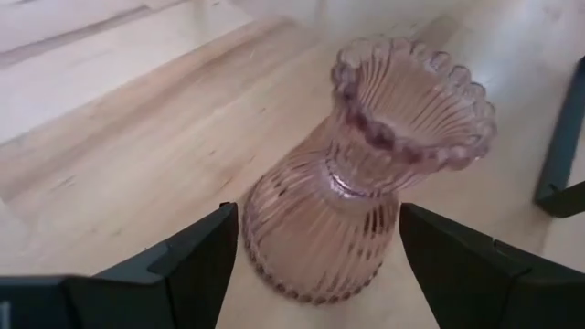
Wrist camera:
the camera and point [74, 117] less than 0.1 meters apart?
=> no
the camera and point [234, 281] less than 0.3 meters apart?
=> yes
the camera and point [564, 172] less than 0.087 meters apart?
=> no
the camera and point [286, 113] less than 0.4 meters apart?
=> yes
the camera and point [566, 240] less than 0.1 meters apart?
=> no
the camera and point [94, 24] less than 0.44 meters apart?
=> yes
